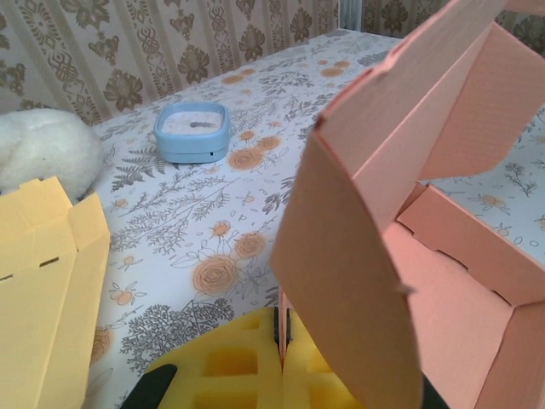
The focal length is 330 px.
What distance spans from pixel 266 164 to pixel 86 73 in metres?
0.355

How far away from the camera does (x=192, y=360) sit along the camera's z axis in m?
0.066

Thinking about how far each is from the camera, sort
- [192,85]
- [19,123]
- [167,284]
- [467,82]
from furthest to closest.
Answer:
[192,85]
[19,123]
[167,284]
[467,82]

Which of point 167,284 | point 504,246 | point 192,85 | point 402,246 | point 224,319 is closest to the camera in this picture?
point 504,246

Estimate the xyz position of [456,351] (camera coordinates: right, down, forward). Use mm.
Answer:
(106, 86, 192)

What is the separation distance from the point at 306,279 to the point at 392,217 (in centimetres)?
18.0

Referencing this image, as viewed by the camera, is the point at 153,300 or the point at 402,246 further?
the point at 153,300

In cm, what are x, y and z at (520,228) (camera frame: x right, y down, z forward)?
(21.4, 2.1, 28.6)

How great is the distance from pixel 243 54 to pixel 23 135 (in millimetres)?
488

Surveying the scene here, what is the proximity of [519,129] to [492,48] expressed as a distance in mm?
41

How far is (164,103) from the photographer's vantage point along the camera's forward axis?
1.857 ft

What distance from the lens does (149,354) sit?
240 mm

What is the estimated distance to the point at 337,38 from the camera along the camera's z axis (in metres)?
0.725

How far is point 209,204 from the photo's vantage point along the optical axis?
1.170 feet

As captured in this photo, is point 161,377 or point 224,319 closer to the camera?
point 161,377

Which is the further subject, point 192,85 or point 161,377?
point 192,85

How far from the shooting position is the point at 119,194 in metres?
0.388

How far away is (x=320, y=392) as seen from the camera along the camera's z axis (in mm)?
61

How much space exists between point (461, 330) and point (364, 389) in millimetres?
177

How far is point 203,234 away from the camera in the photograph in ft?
1.065

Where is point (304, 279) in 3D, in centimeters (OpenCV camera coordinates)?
(0.6, 1.4, 6.3)

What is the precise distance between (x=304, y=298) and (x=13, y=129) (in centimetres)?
35.6

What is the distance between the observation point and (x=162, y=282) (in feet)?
0.940
